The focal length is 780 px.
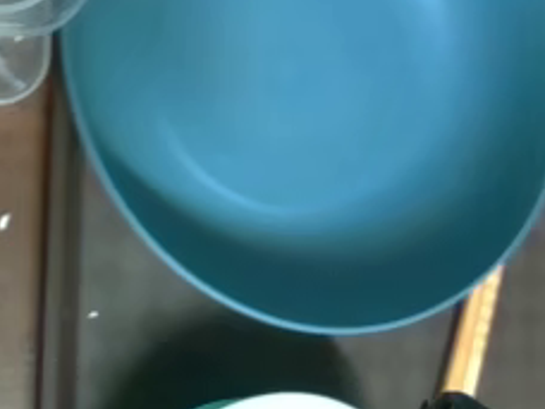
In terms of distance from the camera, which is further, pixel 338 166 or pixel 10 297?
pixel 338 166

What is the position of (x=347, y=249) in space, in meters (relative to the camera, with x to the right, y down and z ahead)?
(0.028, 0.017, 0.315)

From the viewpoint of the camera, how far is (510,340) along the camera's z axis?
0.37m

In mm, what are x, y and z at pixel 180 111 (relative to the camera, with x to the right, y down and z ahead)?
(-36, -36, 298)

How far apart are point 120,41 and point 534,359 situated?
0.23m

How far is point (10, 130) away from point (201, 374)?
117mm

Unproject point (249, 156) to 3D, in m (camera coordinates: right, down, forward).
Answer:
(-0.010, -0.019, 0.310)

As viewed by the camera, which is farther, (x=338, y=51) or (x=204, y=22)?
(x=338, y=51)

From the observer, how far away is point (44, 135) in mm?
277

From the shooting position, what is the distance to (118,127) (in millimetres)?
279

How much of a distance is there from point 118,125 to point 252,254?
0.07 metres

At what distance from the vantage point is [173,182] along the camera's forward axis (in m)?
0.29

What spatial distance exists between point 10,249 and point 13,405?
0.06 m

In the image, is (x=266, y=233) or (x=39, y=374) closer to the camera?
(x=39, y=374)

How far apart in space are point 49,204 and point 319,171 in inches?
4.40

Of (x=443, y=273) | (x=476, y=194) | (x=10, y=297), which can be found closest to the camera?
(x=10, y=297)

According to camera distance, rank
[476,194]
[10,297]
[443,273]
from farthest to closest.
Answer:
[476,194]
[443,273]
[10,297]

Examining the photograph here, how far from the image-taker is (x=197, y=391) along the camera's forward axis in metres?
0.30

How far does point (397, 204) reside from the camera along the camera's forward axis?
32.9 cm

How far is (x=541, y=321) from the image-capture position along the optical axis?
0.37m

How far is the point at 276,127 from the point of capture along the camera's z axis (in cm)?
31.6

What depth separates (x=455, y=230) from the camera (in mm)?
317

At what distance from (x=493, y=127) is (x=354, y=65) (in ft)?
0.20
